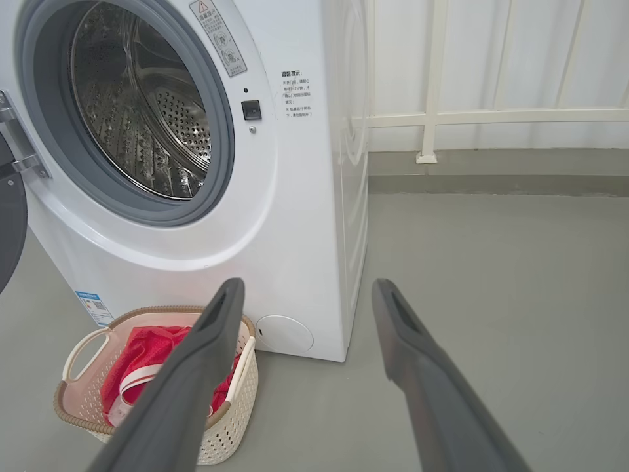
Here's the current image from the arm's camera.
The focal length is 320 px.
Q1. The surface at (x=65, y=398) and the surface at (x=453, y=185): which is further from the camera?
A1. The surface at (x=453, y=185).

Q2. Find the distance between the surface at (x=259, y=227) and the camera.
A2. 425 mm.

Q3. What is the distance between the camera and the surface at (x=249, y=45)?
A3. 320 mm.

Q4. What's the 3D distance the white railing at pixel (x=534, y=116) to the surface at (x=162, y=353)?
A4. 1122 mm.

